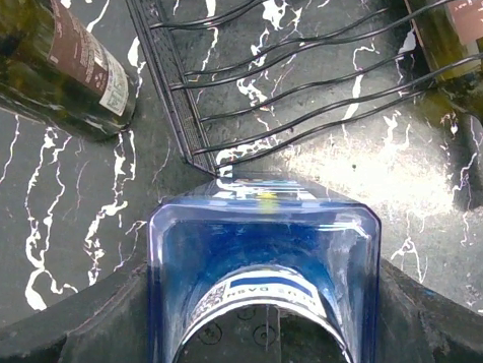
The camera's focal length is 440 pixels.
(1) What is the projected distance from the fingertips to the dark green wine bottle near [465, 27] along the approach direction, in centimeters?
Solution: Approx. 21.4 centimeters.
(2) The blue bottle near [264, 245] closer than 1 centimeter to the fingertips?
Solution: no
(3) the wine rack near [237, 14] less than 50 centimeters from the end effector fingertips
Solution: yes
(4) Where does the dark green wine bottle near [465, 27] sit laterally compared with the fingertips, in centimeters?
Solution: Estimate: 14.2 centimeters to the right.
